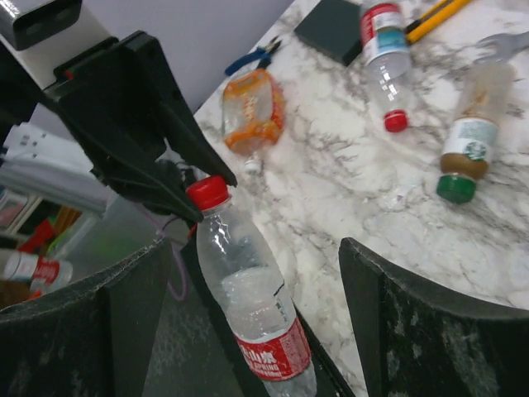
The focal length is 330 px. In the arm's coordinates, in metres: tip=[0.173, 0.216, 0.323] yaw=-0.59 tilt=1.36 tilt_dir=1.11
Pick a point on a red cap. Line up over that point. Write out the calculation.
Red cap: pixel (208, 192)
Spot straight below the gripper: (403, 313)
Offset right in the image: about -0.071 m
Offset up in the image: about 0.064 m
Image right, in the arm's axes = (cos(yaw), sin(yaw)) = (cos(-0.59), sin(-0.59)) = (0.831, -0.556)
Image up, in the arm's axes = (-sin(yaw), cos(yaw)) = (0.556, 0.831)
Move = offset right * image right + offset up * image up = -0.071 * (0.831, -0.556) + 0.064 * (0.556, 0.831) = (-0.023, 0.093) m
Target = tip + move = (0.173, 0.216) + (-0.023, 0.093) = (0.150, 0.309) m
Length of the move = sqrt((-0.023)^2 + 0.093^2) = 0.096 m
Already lined up (within 0.02 m)? 0.096 >= 0.02, so no
